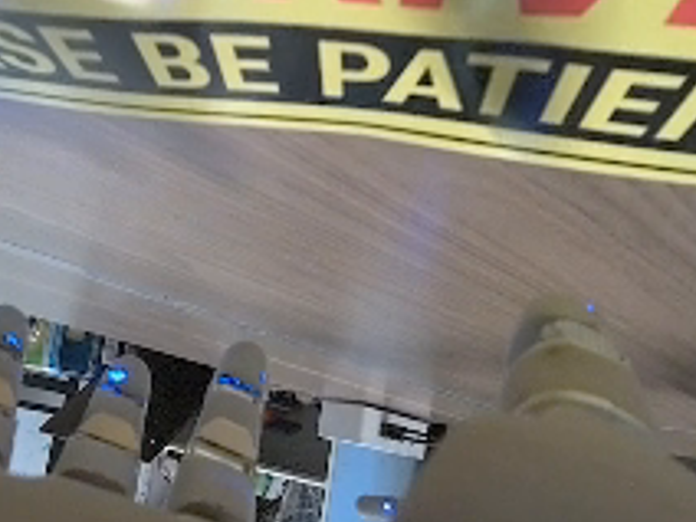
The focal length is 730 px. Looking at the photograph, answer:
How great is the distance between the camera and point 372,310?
1.208 feet

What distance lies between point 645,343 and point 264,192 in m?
0.20

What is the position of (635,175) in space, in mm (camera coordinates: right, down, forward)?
(61, -17, 176)

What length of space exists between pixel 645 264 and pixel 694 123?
0.09 m

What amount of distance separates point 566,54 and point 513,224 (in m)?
0.09

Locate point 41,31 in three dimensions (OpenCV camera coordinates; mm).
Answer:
(-65, -44, 146)

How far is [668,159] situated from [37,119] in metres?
0.15

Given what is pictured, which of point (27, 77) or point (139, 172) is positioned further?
point (139, 172)

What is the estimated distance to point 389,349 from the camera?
46.9cm

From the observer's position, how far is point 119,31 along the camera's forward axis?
14.3cm

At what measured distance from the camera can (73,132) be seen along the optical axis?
199 mm

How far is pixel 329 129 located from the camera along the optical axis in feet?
0.58

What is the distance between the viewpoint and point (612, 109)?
0.497ft

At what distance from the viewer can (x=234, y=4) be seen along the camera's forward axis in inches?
5.14

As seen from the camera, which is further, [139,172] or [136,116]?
[139,172]

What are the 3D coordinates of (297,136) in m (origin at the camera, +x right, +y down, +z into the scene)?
(-0.014, -0.028, 0.182)

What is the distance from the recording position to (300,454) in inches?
79.56

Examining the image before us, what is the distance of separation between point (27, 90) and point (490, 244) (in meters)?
0.14

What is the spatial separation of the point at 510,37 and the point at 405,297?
0.20 metres

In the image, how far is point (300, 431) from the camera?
7.055ft
